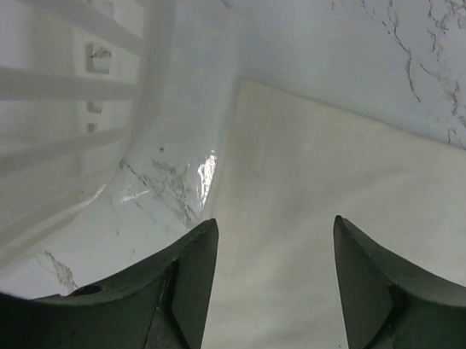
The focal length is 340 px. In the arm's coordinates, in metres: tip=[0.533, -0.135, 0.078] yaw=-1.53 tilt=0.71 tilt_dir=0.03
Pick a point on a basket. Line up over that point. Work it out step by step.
Basket: at (77, 82)
Spot straight below the gripper: (274, 199)
Offset right in the image: about -0.111 m
Offset up in the image: about 0.070 m
Image right, in the arm's axes = (cos(yaw), sin(yaw)) = (cos(-1.53), sin(-1.53)) = (0.041, -0.999)
Image up, in the arm's axes = (-sin(yaw), cos(yaw)) = (0.999, 0.041)
Move = offset right * image right + offset up * image up = -0.111 * (0.041, -0.999) + 0.070 * (0.999, 0.041) = (0.065, 0.114) m
Goal = tip + move = (0.533, -0.135) + (0.065, 0.114) = (0.598, -0.021) m
Distance to move = sqrt(0.065^2 + 0.114^2) = 0.131 m
Lined up already (within 0.02 m)? 0.131 >= 0.02, so no
